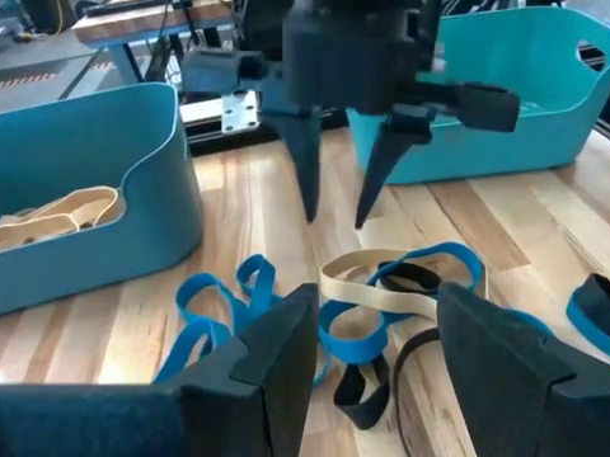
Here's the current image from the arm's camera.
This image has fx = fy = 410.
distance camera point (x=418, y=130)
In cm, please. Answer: 22.4 cm.
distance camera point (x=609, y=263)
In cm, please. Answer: 31.1 cm.
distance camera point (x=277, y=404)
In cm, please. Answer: 6.4 cm.
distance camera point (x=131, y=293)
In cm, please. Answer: 38.8 cm.
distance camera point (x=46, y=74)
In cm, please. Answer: 389.2 cm.
